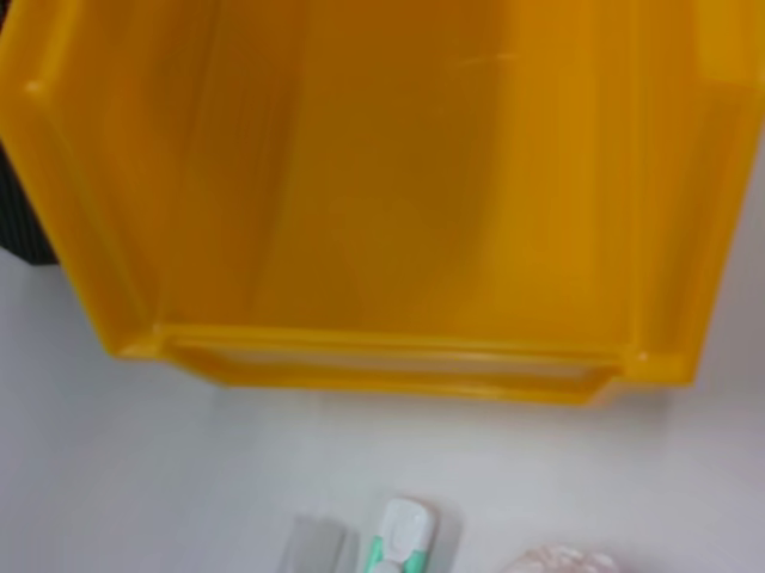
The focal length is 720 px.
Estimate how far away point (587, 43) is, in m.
0.254
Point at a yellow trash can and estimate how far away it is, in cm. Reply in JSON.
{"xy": [396, 178], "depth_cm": 25.0}
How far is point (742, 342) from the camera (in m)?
0.216
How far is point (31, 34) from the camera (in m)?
0.144
